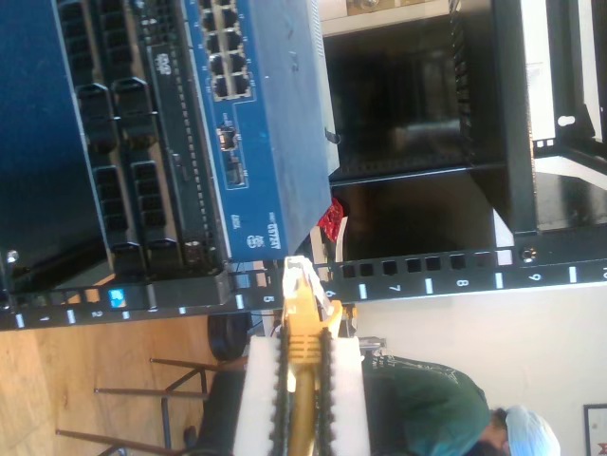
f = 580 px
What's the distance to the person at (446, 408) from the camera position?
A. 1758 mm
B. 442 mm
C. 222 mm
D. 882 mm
A.

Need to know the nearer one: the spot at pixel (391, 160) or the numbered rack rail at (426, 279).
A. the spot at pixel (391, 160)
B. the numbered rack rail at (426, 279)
B.

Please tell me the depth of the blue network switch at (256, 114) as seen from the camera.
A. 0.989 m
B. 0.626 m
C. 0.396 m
C.

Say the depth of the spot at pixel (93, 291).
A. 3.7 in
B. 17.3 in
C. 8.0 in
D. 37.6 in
B.

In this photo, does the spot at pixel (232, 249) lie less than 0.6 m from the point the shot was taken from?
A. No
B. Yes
B.

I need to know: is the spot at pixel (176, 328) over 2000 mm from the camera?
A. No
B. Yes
B.

